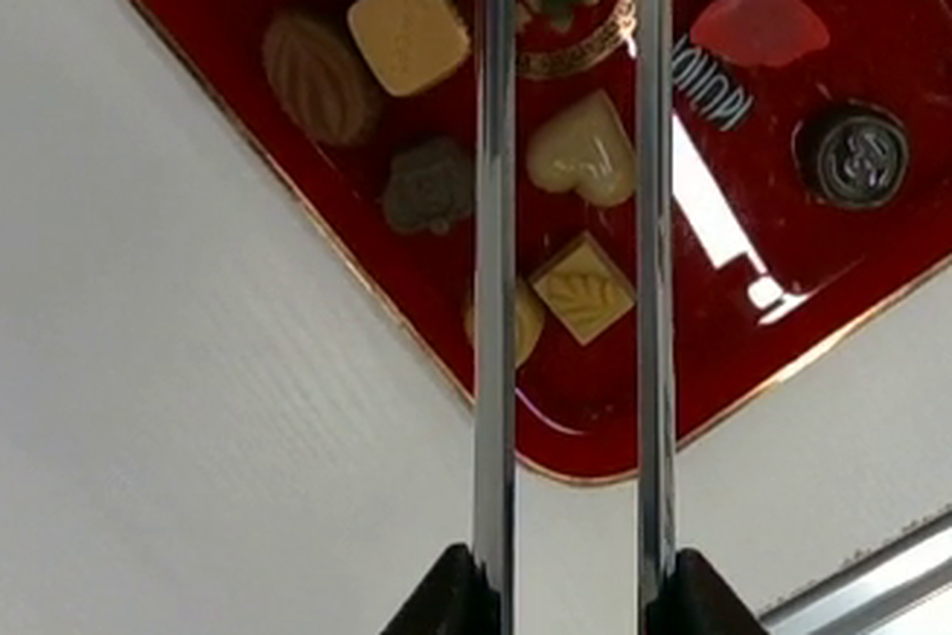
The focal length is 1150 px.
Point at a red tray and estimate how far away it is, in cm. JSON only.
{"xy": [930, 48], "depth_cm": 29.1}
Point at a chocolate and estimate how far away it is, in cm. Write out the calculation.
Location: (851, 150)
Endpoints: (796, 155), (906, 155)
Apparent size = 906 - 796 = 110 px
Physical size ~ 2.8 cm
Depth = focal length * physical size / apparent size = 1150 * 2.8 / 110 = 29.3 cm
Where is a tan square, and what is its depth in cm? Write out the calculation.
Location: (580, 281)
Endpoints: (557, 257), (614, 324)
Apparent size = sqrt((614 - 557)**2 + (324 - 257)**2) = 88 px
Physical size ~ 2.3 cm
Depth = focal length * physical size / apparent size = 1150 * 2.3 / 88 = 30.1 cm
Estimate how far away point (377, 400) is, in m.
0.324
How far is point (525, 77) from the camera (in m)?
0.290
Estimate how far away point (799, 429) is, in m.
0.332
